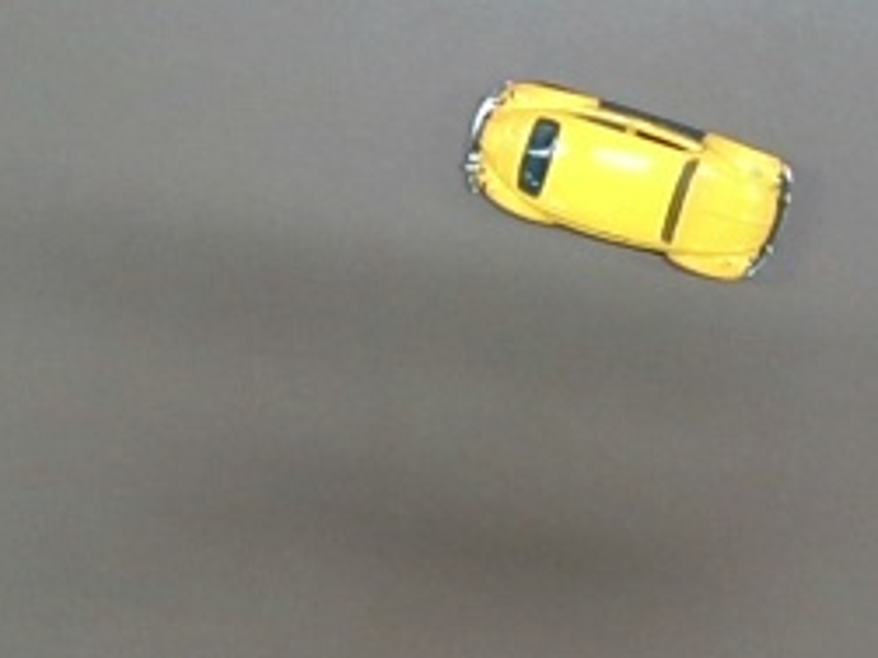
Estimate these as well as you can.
What would a ruler say the yellow beetle car is, lengthwise in cm?
=> At its longest, the yellow beetle car measures roughly 10.9 cm.
In this picture, how far from the camera is the yellow beetle car in cm?
=> The distance from the camera to the yellow beetle car is 45.0 cm.
Could you tell me whether the yellow beetle car would fit into a gap 7 cm wide? Write 1 for yes and 0 for no.
=> 1
